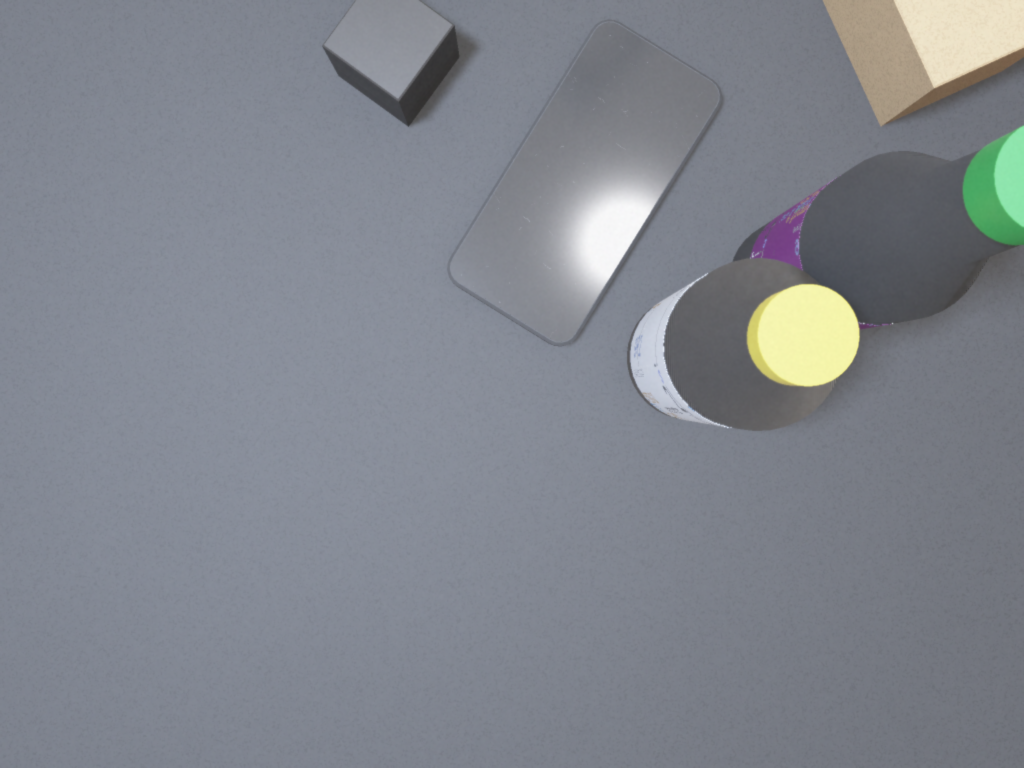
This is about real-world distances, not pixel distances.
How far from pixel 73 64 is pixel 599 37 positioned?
0.262 metres

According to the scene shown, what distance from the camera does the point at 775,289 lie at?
1.019ft

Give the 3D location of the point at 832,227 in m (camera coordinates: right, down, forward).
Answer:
(0.111, -0.054, 0.329)

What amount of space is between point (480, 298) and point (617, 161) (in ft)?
0.311

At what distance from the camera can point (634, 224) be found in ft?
1.528

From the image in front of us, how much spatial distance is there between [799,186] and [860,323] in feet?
0.454

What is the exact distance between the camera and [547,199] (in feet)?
1.528

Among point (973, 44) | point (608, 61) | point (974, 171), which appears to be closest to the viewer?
point (974, 171)

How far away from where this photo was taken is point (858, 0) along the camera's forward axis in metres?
0.441

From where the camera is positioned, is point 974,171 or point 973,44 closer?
point 974,171

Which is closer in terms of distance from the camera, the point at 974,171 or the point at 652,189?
the point at 974,171

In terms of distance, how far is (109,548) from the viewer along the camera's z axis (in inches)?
18.61

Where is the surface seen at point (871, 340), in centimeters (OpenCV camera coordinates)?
(17.9, -2.2, 47.4)

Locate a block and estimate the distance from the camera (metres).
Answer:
[393,53], 0.431 metres

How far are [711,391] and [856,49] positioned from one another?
0.235 metres

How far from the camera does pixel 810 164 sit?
0.474 metres

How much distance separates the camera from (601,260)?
1.527ft

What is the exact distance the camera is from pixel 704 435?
1.553 ft
